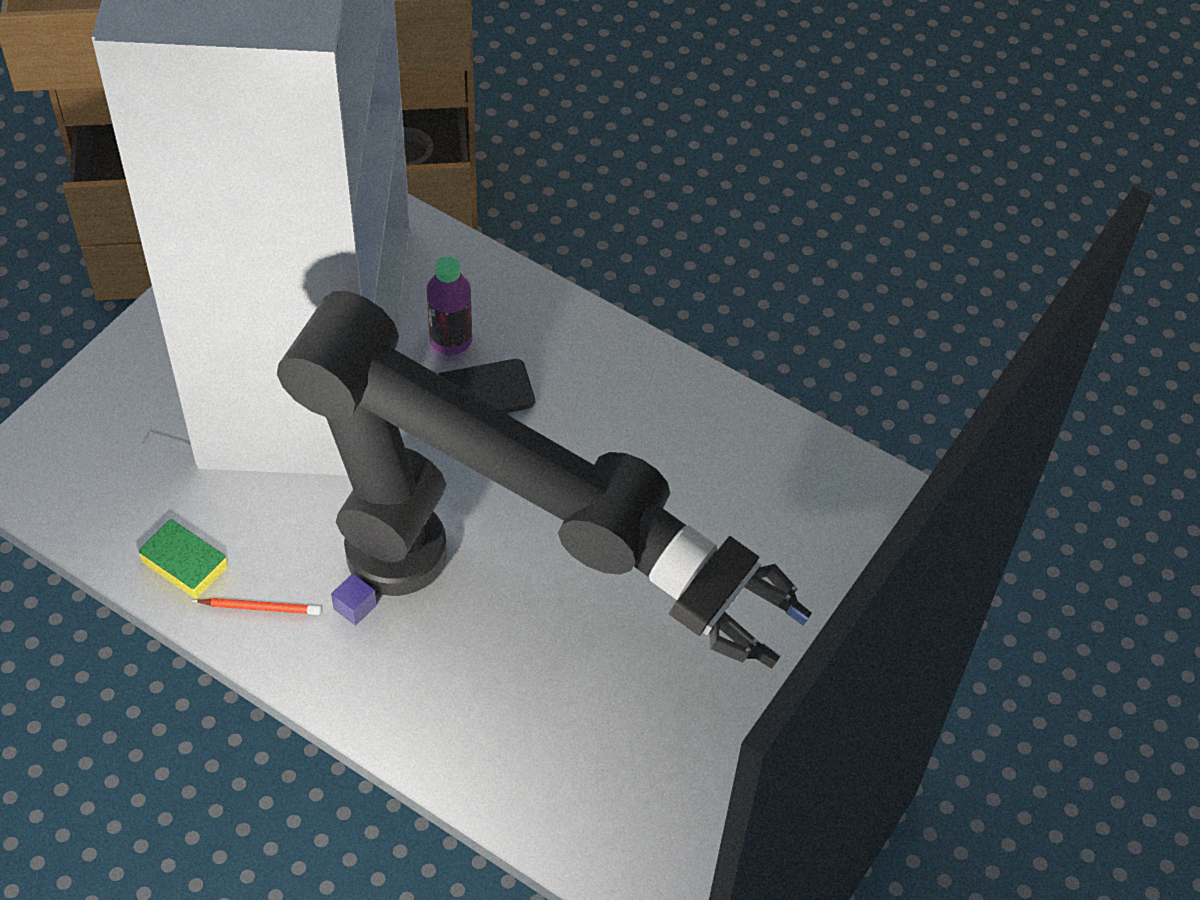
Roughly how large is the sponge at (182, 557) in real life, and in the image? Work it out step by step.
Physical size ≈ 9.0 cm
Edge pixels: (152, 537), (214, 579)
Apparent size = √((214 − 152)² + (579 − 537)²) = 75 px
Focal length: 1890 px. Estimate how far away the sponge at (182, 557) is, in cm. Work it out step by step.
Depth = focal length × physical size / apparent size = 1890 × 9.0 / 75 = 226.8 cm
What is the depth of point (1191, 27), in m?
3.923
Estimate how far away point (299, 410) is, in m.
2.170
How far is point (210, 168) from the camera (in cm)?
185.0
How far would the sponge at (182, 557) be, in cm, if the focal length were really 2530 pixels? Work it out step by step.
Depth = focal length × physical size / apparent size = 2530 × 9.0 / 75 = 303.6 cm
